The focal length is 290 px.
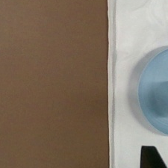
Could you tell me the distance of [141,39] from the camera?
2.014 feet

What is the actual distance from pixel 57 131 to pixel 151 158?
20.05 inches

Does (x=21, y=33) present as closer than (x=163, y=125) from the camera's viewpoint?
Yes

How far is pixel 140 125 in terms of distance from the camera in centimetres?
64.5

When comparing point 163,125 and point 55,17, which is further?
point 163,125

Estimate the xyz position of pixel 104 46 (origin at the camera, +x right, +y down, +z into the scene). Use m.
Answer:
(0.043, -0.080, 0.614)

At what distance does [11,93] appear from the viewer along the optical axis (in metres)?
0.616

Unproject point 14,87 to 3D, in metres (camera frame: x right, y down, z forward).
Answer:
(-0.148, 0.007, 0.614)

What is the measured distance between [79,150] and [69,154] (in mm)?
23

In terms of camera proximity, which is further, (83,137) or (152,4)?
(83,137)

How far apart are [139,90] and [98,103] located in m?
0.090

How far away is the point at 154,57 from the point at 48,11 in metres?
0.243

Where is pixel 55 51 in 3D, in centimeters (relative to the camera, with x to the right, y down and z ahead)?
(-6.0, -7.0, 60.8)

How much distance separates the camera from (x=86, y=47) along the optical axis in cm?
61.2

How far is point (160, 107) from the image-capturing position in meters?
0.634

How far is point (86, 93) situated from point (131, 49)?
133 mm

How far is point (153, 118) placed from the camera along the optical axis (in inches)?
24.85

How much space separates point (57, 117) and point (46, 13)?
0.224m

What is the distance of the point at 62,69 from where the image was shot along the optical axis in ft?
2.020

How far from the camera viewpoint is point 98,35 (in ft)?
2.000

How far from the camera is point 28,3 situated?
1.928 feet
